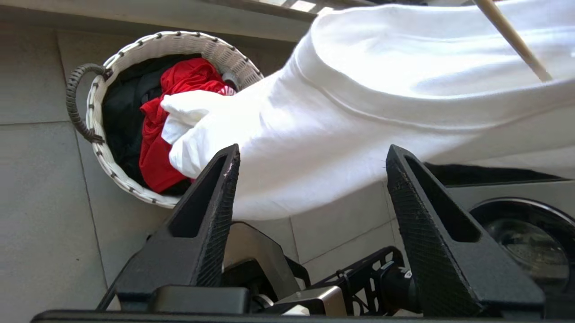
**Less than 100 inches from the camera: is that where the surface at x=480, y=213 is?
A. No
B. Yes**
B

**Less than 60 inches from the camera: is that where the surface at x=284, y=291 is?
A. Yes
B. No**
A

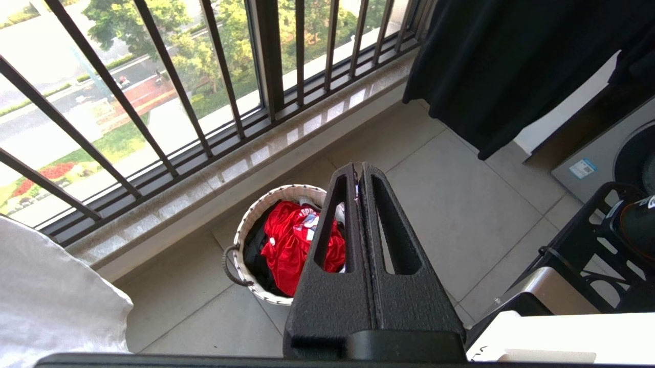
**Less than 8 inches from the camera: is that where the surface at x=557, y=283 is?
A. Yes
B. No**
B

**Less than 9 inches from the camera: is that where the surface at x=529, y=279 is?
A. Yes
B. No**
B

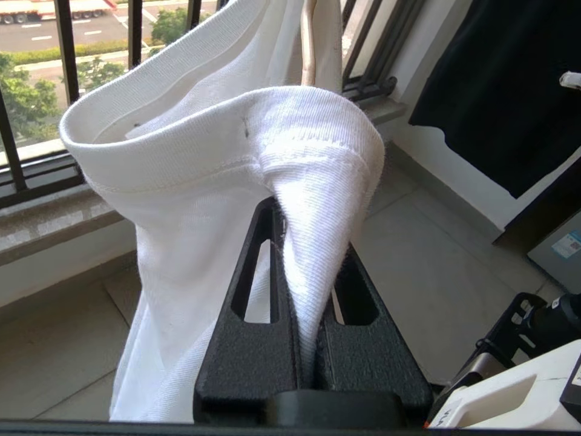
**Less than 70 inches from the camera: is that where the surface at x=574, y=310 is?
A. Yes
B. No**
A

**Less than 30 inches from the camera: is that where the surface at x=555, y=368 is?
A. Yes
B. No**
A

